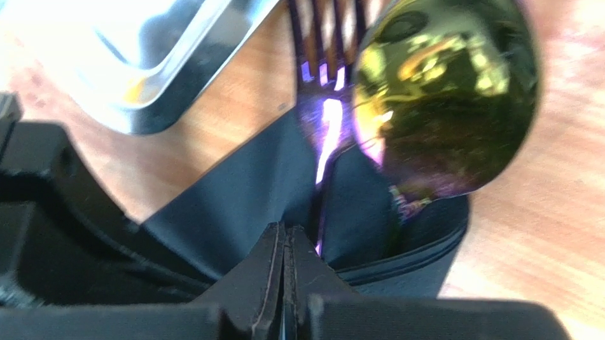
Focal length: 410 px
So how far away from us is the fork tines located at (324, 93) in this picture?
About 4.9 in.

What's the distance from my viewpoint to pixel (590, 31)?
About 3.7 in.

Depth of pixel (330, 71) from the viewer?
About 4.8 in.

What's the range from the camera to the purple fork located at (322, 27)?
About 4.6 in.

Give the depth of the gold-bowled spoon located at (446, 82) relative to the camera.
About 3.5 in.

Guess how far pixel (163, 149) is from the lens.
About 6.6 in.

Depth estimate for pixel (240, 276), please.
About 3.8 in.

